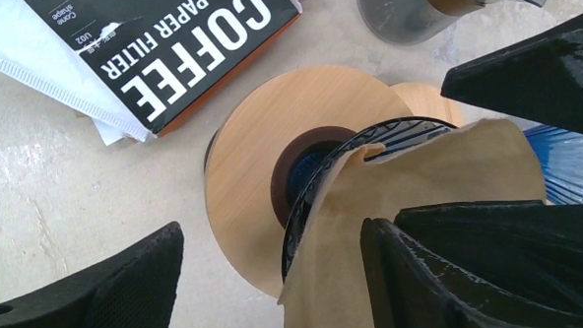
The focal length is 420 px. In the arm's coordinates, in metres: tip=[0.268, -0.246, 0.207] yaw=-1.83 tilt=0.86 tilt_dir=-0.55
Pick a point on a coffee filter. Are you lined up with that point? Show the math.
Coffee filter: pixel (428, 182)
Going straight down, the gripper lands at: (279, 225)
Gap right in the picture: about 0.042 m
Gap up in the picture: about 0.016 m
Picture right, in the arm's axes = (cos(yaw), sin(yaw)) = (cos(-1.83), sin(-1.83)) = (-0.256, -0.967)
Picture up, in the arm's axes = (-sin(yaw), cos(yaw)) = (0.967, -0.256)
Move = gap right * picture right + gap up * picture up = 0.042 * (-0.256, -0.967) + 0.016 * (0.967, -0.256) = (0.005, -0.045) m
Target = tip + move = (0.268, -0.246) + (0.005, -0.045) = (0.273, -0.291) m
Length of the move = sqrt(0.005^2 + (-0.045)^2) = 0.045 m
Lined up (within 0.02 m)? 0.045 >= 0.02, so no
